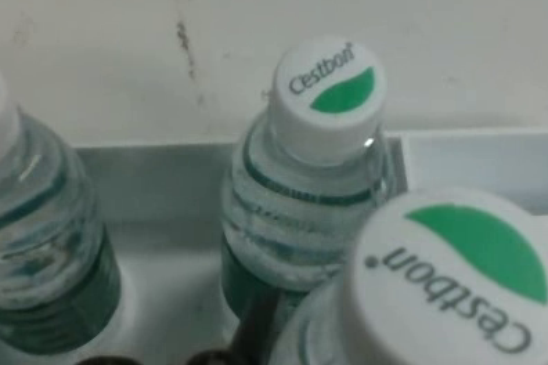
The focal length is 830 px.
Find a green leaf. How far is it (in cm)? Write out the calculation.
Location: (486, 239)
Edge pixels: (437, 205), (547, 289)
Span in pixels = √((547 − 437)² + (289 − 205)²) = 138 px
Real span ≈ 2.1 cm
Depth = focal length × real span ÷ span in pixels = 830 × 2.1 ÷ 138 = 12.6 cm
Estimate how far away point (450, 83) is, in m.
0.459
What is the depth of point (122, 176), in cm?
37.2
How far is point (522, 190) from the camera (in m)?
0.394
